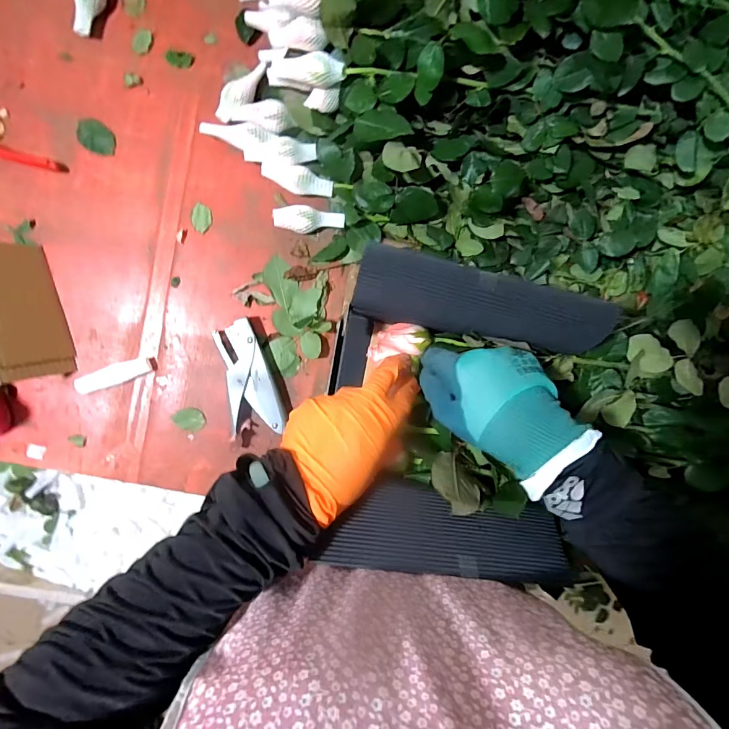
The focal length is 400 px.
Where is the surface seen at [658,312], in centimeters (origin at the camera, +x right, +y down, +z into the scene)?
(35.2, -6.2, 48.3)

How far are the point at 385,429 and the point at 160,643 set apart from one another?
0.658 feet

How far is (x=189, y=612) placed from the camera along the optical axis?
252 mm

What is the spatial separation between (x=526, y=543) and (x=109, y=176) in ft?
1.990

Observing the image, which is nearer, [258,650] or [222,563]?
[258,650]

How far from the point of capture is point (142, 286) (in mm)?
498

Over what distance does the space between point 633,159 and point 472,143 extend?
0.630ft

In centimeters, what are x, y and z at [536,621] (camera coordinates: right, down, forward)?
(10.7, 16.0, 25.1)

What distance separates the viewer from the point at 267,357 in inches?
19.88

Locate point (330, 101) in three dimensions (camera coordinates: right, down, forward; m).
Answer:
(-0.039, -0.304, 0.465)

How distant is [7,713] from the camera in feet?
0.727

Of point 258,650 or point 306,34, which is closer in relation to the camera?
point 258,650

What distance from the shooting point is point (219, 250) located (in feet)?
1.646

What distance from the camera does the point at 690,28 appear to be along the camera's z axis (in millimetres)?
385

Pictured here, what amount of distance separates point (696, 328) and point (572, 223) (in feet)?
0.607

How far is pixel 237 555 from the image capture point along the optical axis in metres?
0.265

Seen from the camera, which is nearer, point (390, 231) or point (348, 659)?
point (348, 659)

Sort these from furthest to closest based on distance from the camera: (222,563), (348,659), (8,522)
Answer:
(8,522) > (222,563) > (348,659)

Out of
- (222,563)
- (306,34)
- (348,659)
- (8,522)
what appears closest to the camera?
(348,659)

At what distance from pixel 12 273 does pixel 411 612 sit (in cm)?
53.9

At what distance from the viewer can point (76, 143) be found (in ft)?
1.574

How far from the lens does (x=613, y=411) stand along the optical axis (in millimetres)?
421

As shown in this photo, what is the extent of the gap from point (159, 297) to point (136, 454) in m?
0.198
